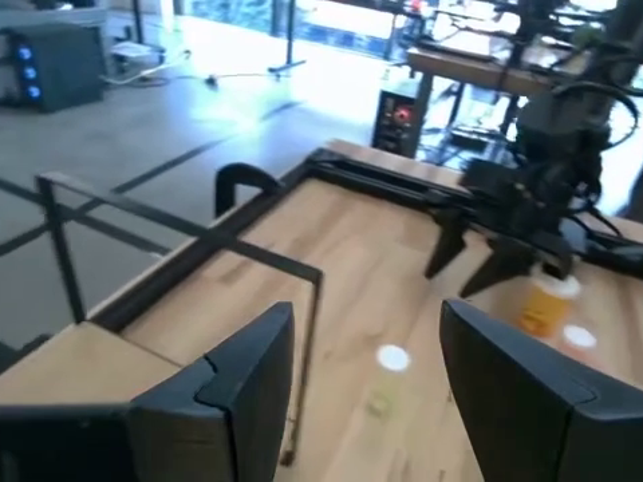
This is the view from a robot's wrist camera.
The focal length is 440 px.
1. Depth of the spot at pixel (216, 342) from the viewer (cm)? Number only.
41.3
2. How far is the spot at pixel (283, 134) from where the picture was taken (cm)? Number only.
307.7
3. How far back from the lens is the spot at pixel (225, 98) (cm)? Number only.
355.5
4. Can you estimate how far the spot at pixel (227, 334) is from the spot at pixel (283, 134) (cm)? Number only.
279.1
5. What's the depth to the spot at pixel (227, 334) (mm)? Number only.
422
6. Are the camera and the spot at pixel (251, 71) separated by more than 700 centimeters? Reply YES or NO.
NO.
